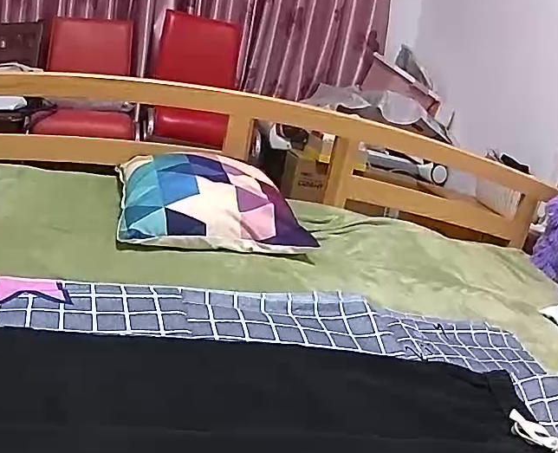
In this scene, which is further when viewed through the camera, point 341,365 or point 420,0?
point 420,0

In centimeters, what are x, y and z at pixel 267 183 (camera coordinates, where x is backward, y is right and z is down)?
(-112.8, -2.2, -9.1)

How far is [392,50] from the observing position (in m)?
2.760

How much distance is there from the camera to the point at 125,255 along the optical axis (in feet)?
2.825

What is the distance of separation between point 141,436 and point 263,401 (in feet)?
0.500

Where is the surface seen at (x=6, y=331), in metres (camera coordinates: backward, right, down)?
(-0.542, -0.308, 0.112)

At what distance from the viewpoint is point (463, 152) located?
1.425 meters

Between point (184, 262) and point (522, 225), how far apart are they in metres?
1.177

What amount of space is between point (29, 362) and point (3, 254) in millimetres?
328

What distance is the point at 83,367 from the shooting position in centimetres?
52.1

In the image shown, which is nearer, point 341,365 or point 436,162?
point 341,365

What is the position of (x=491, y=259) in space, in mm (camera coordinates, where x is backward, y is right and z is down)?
(-1433, 605, 56)

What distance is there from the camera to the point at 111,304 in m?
0.678

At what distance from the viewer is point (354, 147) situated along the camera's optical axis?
1336mm

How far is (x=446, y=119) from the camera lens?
2.475 meters

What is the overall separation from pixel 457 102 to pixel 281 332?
2054 millimetres

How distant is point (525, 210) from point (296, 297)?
108.3cm

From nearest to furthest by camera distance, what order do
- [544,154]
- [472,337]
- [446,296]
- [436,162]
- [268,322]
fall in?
[268,322] → [472,337] → [446,296] → [436,162] → [544,154]

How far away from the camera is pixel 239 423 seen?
1.655 feet

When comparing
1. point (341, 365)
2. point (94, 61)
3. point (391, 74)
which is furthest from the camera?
point (391, 74)

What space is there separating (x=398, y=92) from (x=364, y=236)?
1.391 meters

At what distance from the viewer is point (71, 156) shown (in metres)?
1.162

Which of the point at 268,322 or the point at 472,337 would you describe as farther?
the point at 472,337
